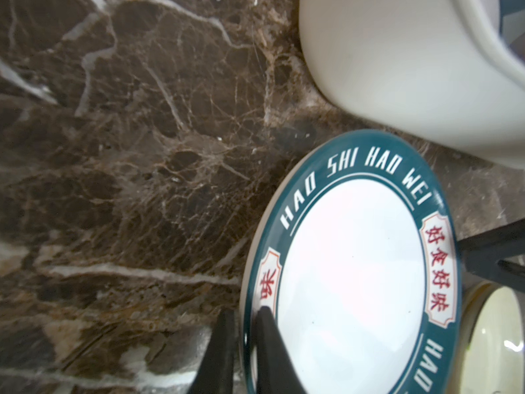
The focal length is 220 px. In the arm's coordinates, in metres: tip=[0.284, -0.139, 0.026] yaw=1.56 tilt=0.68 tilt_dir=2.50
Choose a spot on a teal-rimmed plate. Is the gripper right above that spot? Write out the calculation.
Teal-rimmed plate: at (352, 278)
Spot straight below the gripper: (242, 324)
Gap right in the picture ≈ 0.078 m
Gap up in the picture ≈ 0.005 m
Picture right, in the arm's axes = (cos(yaw), sin(yaw)) = (cos(1.56), sin(1.56)) = (0.011, 1.000)
Picture up, in the arm's axes = (-sin(yaw), cos(yaw)) = (-1.000, 0.011)
Move = gap right * picture right + gap up * picture up = 0.078 * (0.011, 1.000) + 0.005 * (-1.000, 0.011) = (-0.004, 0.078) m
New position = tip + move = (0.284, -0.139) + (-0.004, 0.078) = (0.280, -0.061) m
Length of the move = sqrt((-0.004)^2 + 0.078^2) = 0.078 m
Lined up (within 0.02 m)? 0.078 >= 0.02, so no
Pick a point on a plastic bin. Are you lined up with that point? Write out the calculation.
Plastic bin: at (393, 65)
Spot straight below the gripper: (242, 324)
Gap right in the picture ≈ 0.059 m
Gap up in the picture ≈ 0.104 m
Picture right, in the arm's axes = (cos(yaw), sin(yaw)) = (cos(1.56), sin(1.56)) = (0.011, 1.000)
Picture up, in the arm's axes = (-sin(yaw), cos(yaw)) = (-1.000, 0.011)
Move = gap right * picture right + gap up * picture up = 0.059 * (0.011, 1.000) + 0.104 * (-1.000, 0.011) = (-0.103, 0.060) m
New position = tip + move = (0.284, -0.139) + (-0.103, 0.060) = (0.181, -0.079) m
Length of the move = sqrt((-0.103)^2 + 0.060^2) = 0.119 m
Lined up (within 0.02 m)? 0.119 >= 0.02, so no
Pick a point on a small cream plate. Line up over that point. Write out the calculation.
Small cream plate: at (496, 340)
Spot straight below the gripper: (242, 324)
Gap right in the picture ≈ 0.292 m
Gap up in the picture ≈ -0.081 m
Picture right, in the arm's axes = (cos(yaw), sin(yaw)) = (cos(1.56), sin(1.56)) = (0.011, 1.000)
Picture up, in the arm's axes = (-sin(yaw), cos(yaw)) = (-1.000, 0.011)
Move = gap right * picture right + gap up * picture up = 0.292 * (0.011, 1.000) + (-0.081) * (-1.000, 0.011) = (0.084, 0.291) m
New position = tip + move = (0.284, -0.139) + (0.084, 0.291) = (0.368, 0.152) m
Length of the move = sqrt(0.084^2 + 0.291^2) = 0.303 m
Lined up before the move (within 0.02 m)? 0.303 >= 0.02, so no
